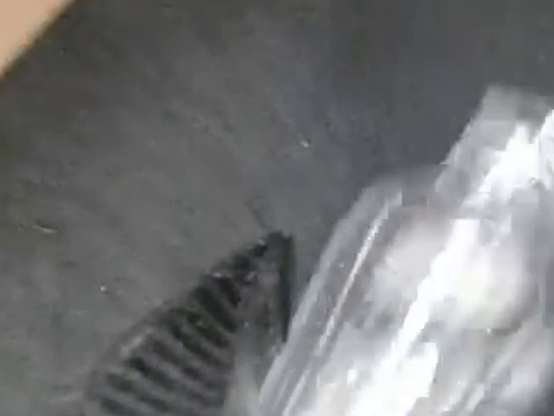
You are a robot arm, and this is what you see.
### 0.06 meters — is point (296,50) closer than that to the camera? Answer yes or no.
no

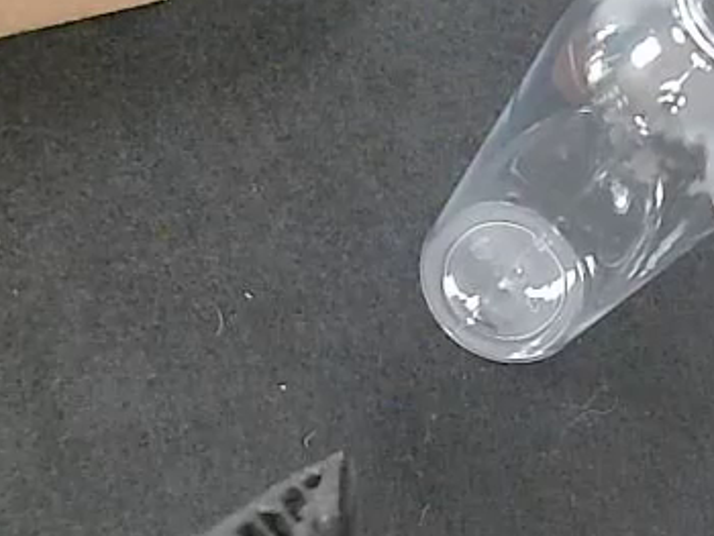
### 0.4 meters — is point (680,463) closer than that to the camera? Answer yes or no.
yes

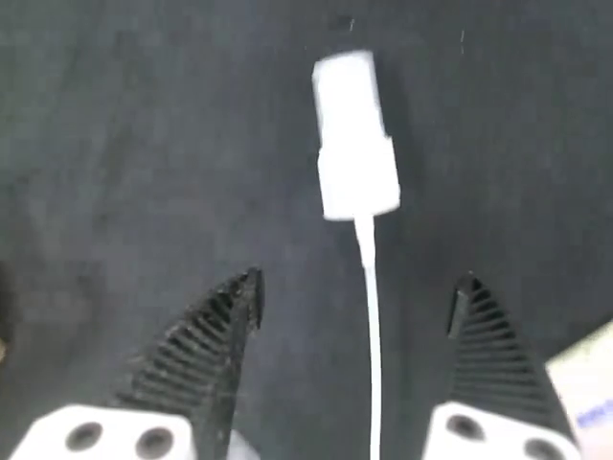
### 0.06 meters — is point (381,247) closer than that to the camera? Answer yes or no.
no

